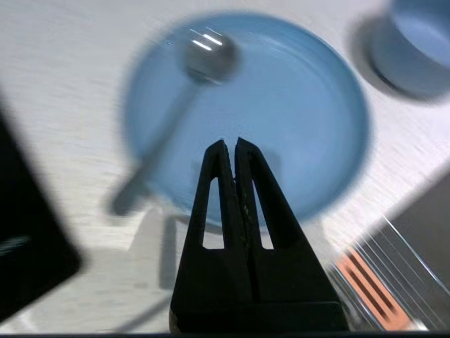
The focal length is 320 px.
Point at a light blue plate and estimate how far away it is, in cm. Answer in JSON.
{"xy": [290, 104], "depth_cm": 26.8}
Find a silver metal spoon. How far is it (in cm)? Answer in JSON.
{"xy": [211, 53], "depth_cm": 28.5}
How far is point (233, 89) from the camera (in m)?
0.276
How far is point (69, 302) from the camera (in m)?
0.208
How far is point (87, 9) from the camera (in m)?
0.301
